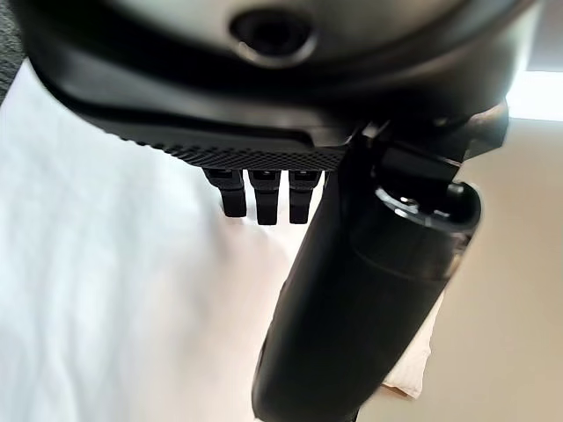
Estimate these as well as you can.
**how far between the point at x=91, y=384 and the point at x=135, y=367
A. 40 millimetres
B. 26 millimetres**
A. 40 millimetres

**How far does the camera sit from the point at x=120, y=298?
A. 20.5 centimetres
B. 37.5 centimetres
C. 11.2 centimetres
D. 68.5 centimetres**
A. 20.5 centimetres

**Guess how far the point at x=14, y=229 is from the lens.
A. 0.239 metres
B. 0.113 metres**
A. 0.239 metres

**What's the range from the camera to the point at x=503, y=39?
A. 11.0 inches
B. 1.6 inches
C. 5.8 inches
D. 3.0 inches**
B. 1.6 inches

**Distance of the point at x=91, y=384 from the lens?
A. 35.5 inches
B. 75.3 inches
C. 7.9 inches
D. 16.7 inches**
C. 7.9 inches

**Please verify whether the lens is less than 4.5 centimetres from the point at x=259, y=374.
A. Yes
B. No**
B. No

